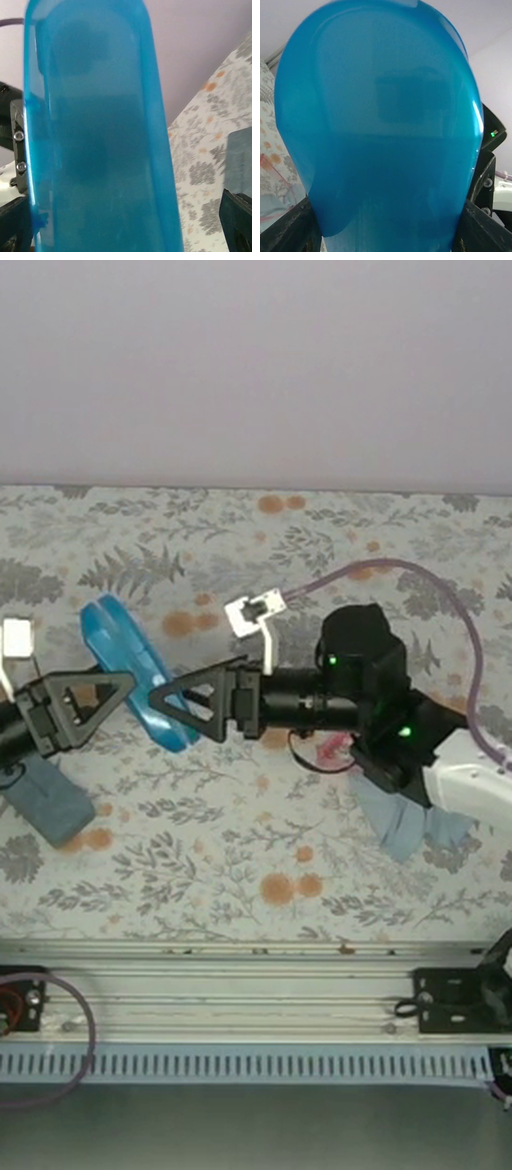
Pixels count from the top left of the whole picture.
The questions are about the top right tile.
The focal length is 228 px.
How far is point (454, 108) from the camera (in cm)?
7.0
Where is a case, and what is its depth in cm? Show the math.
Pixel: (377, 121)
Opposite edges: (277, 126), (482, 126)
Size in the image = 482 - 277 = 205 px
True size ≈ 6.7 cm
Depth = focal length * true size / size in the image = 228 * 6.7 / 205 = 7.5 cm
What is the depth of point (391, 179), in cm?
7.9
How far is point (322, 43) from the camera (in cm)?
6.8
